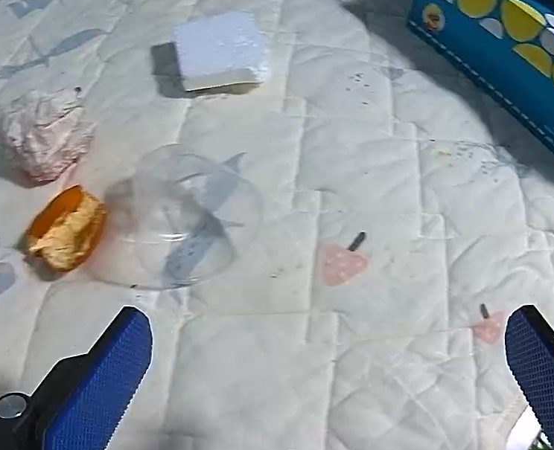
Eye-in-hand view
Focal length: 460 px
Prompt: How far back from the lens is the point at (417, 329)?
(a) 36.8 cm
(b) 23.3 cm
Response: (b) 23.3 cm

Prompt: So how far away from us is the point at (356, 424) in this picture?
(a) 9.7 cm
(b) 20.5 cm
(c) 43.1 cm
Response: (b) 20.5 cm

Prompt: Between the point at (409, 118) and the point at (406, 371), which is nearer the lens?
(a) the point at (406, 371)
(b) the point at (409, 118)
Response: (a) the point at (406, 371)

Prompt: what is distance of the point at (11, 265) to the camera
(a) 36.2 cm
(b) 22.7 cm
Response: (b) 22.7 cm

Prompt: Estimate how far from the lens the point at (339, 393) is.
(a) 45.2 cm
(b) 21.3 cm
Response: (b) 21.3 cm

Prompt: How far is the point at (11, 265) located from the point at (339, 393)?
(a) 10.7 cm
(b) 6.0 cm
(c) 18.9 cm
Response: (c) 18.9 cm

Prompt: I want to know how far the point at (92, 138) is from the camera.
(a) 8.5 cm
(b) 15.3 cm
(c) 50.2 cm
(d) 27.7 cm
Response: (d) 27.7 cm

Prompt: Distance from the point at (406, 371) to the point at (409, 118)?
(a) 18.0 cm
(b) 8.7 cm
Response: (a) 18.0 cm

